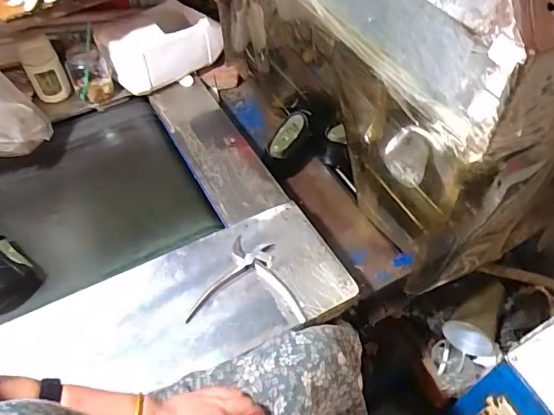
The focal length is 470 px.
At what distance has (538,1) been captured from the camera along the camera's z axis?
1.497 feet

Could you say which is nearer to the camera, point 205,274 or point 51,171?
point 205,274

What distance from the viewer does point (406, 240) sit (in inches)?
35.40

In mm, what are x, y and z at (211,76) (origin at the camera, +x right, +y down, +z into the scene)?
(-165, -327, 1182)

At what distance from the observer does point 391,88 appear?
67.2 centimetres

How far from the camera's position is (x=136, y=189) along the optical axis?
3.198ft

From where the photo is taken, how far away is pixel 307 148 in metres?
1.019

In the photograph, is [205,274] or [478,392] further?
[478,392]

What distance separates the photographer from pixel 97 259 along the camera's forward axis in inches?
33.96

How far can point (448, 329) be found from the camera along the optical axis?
43.23 inches

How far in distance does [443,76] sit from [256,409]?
475 mm

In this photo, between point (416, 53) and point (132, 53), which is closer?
point (416, 53)

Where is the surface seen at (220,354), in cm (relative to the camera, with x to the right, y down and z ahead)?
(-8.2, 21.3, 68.4)

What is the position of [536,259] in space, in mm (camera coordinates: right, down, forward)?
(724, 146, 1318)

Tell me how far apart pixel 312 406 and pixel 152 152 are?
2.122 ft

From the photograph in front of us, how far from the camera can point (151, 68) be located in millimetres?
1065

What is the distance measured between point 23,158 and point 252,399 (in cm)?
73.3

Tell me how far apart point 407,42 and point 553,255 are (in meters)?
1.011

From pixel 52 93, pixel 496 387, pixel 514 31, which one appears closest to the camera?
pixel 514 31

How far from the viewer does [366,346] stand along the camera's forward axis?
1.103m

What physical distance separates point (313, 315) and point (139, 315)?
268 mm

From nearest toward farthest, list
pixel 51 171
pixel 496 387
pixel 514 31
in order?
pixel 514 31 → pixel 496 387 → pixel 51 171

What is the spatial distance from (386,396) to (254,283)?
0.671m
